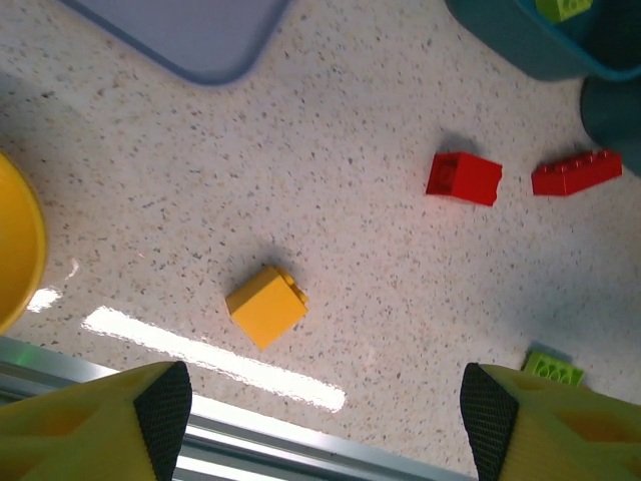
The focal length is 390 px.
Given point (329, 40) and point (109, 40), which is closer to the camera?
point (109, 40)

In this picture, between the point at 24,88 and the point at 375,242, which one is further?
the point at 375,242

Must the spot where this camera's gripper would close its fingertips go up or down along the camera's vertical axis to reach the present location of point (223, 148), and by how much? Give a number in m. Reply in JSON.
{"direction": "up", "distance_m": 0.092}

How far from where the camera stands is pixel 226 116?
244 mm

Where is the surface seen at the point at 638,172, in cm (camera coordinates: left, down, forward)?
(-28.5, -6.0, 34.6)

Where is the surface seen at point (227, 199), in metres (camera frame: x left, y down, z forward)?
(0.060, -0.026, 0.251)

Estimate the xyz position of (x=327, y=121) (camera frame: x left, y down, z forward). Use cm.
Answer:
(-0.4, -8.0, 26.5)

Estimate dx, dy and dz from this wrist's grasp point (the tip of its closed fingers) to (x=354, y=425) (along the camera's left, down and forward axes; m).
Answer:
(-0.026, 0.114, 0.216)

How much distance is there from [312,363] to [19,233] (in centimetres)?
19.9

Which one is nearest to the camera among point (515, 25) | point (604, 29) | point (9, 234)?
point (9, 234)

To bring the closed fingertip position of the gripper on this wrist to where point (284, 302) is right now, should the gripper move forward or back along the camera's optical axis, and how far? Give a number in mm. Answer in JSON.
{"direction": "forward", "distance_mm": 148}

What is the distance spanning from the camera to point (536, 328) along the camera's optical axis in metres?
0.359

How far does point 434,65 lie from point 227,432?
1.002ft

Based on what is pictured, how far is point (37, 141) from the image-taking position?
21.3 centimetres

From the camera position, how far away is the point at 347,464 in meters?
0.314

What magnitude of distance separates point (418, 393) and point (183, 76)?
293mm

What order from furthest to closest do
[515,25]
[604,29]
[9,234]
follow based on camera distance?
[604,29], [515,25], [9,234]

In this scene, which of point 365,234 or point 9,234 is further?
point 365,234

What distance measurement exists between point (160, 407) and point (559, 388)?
0.078 metres

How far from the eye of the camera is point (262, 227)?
0.262 meters

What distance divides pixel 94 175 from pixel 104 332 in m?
0.095

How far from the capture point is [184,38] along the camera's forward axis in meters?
0.227

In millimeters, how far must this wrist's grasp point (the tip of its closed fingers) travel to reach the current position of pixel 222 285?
178

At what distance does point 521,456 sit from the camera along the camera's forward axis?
0.067 m

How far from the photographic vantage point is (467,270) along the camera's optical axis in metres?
0.323

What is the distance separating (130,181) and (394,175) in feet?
0.581

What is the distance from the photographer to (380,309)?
301 mm
